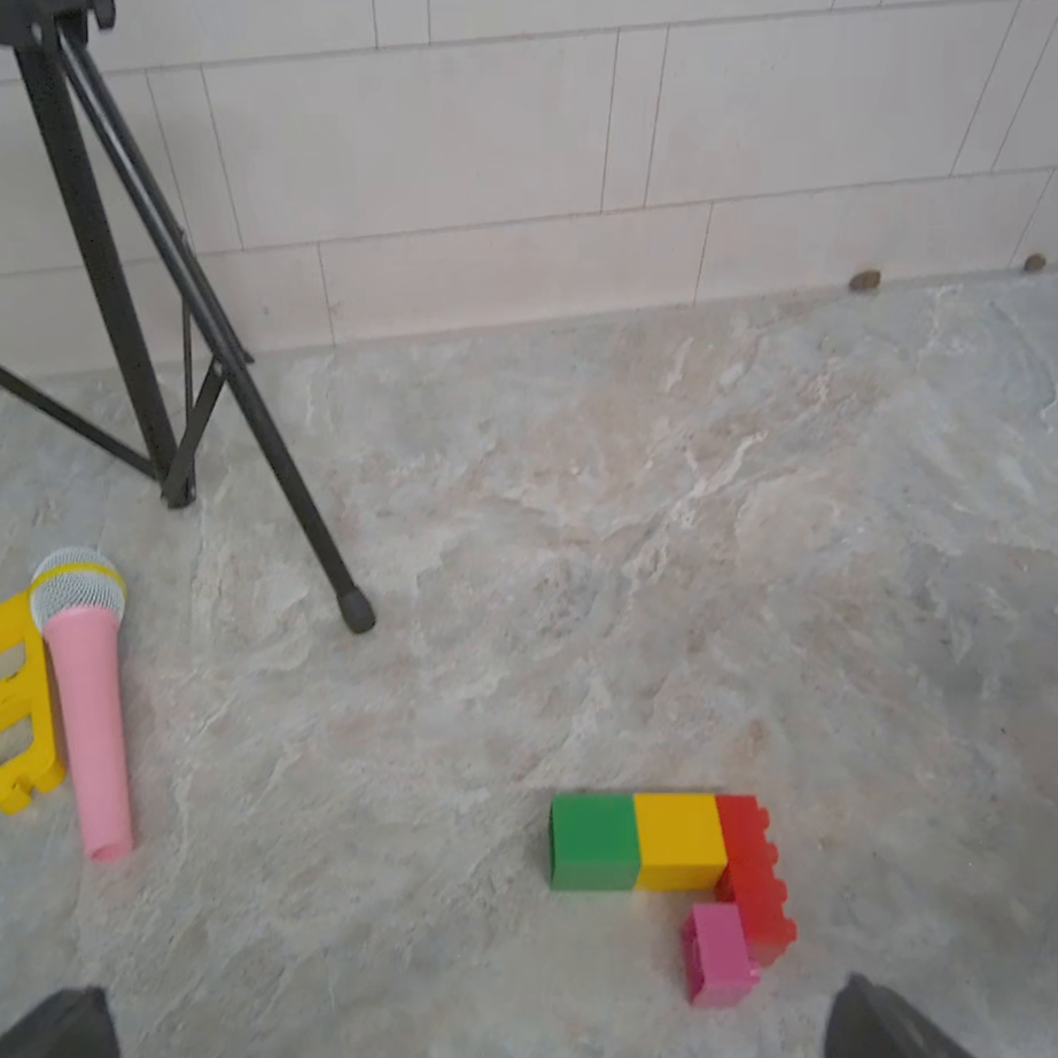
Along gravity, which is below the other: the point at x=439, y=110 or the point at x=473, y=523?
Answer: the point at x=473, y=523
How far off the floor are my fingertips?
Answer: about 25.6 cm
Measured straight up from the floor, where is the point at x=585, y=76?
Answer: about 16.0 cm
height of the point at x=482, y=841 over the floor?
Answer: about 0.0 cm
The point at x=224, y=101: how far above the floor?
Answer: about 16.5 cm
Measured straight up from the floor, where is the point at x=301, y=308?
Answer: about 1.7 cm
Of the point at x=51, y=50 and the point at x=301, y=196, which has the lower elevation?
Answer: the point at x=301, y=196
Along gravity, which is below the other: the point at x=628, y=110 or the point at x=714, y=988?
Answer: the point at x=714, y=988
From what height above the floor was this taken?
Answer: about 36.1 cm
